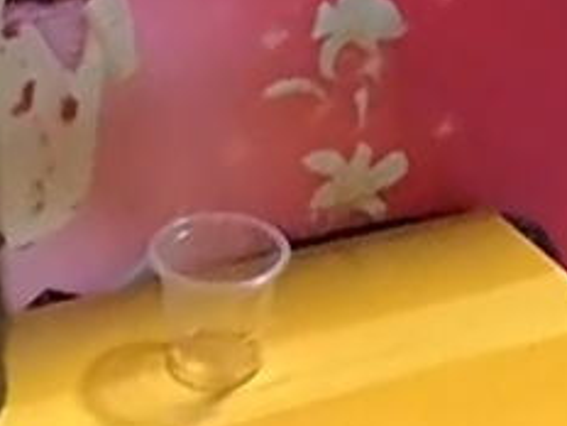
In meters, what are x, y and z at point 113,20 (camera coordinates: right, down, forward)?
(-0.090, -0.102, 0.734)

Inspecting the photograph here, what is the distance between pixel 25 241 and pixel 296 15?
20.5cm

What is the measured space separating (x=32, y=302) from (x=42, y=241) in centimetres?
3.7

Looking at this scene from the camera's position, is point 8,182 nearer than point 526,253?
Yes

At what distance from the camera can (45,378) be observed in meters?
0.714

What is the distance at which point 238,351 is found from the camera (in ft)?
2.388

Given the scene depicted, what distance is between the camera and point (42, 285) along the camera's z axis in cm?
77.3

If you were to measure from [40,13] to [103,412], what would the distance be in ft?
0.677

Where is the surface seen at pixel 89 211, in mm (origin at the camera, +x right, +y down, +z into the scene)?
(-108, -1, 771)

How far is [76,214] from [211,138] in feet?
0.294

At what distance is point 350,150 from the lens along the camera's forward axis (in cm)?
86.2

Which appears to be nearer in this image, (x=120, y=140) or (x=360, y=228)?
(x=120, y=140)

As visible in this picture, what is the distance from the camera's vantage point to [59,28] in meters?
0.719

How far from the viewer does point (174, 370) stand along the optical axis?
2.341 feet

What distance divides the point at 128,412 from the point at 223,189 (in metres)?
0.176

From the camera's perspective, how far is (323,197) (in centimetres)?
85.6

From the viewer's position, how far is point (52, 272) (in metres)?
0.775

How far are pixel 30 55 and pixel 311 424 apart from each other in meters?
0.240

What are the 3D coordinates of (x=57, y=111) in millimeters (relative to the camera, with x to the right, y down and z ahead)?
(-121, -54, 738)

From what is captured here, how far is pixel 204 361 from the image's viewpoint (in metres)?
0.717
